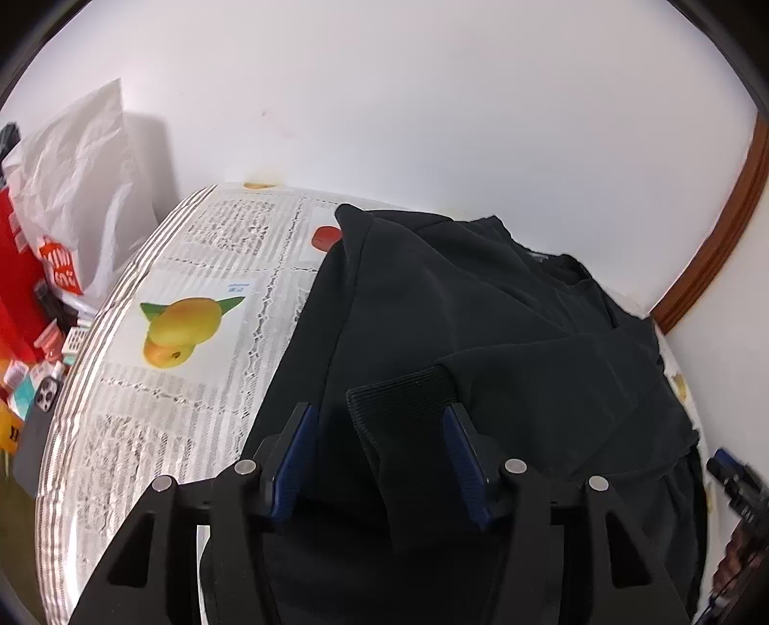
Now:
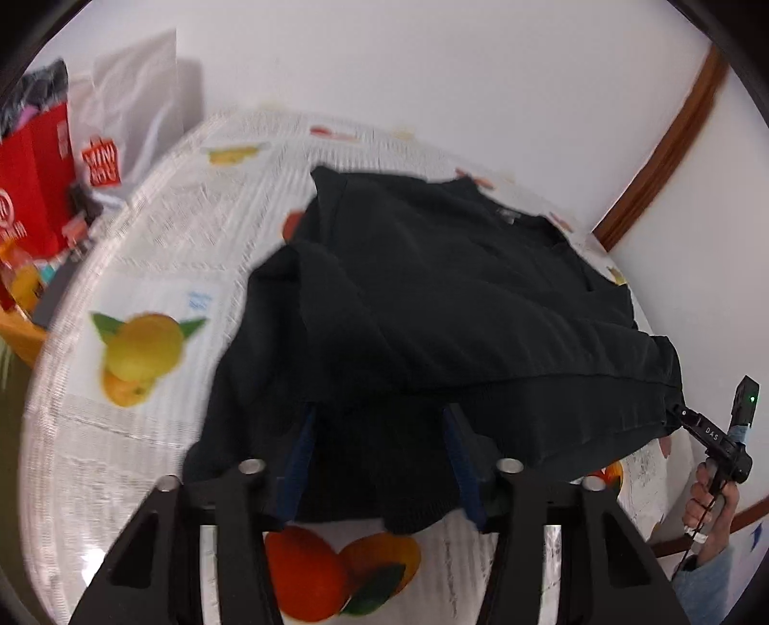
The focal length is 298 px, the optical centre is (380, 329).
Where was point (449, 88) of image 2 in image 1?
[511, 153]
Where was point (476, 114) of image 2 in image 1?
[542, 190]
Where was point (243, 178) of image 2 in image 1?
[196, 393]
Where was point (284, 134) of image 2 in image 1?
[271, 254]
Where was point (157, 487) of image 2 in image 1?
on the gripper
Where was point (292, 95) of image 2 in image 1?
[290, 168]
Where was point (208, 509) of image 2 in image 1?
on the gripper
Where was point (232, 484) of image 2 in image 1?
on the gripper
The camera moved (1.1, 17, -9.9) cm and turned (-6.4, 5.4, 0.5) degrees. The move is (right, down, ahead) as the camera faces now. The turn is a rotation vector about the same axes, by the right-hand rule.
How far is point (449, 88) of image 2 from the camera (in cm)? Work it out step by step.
Match in image 1: (511, 153)
Lens distortion: too large to triangulate
Depth ~ 38.1 cm
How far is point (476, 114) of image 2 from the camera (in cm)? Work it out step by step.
Match in image 1: (542, 190)
Lens distortion: too large to triangulate
Depth ~ 42.3 cm
